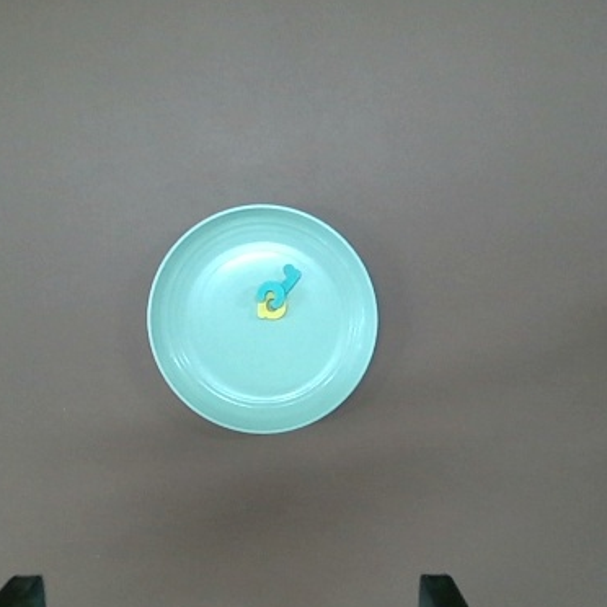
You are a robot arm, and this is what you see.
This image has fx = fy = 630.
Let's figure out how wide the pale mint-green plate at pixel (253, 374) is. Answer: approximately 19.8 cm
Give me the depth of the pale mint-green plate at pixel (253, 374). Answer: approximately 56.5 cm
